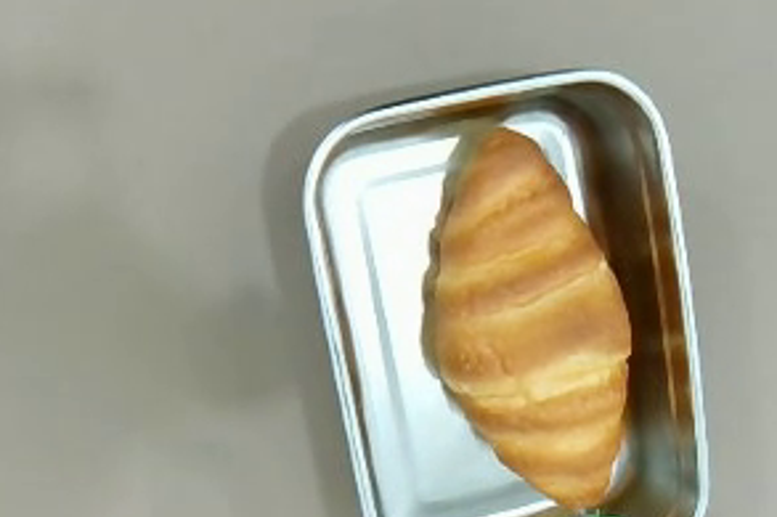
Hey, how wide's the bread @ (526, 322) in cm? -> 7.1 cm.
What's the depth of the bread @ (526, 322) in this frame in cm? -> 32.0 cm.
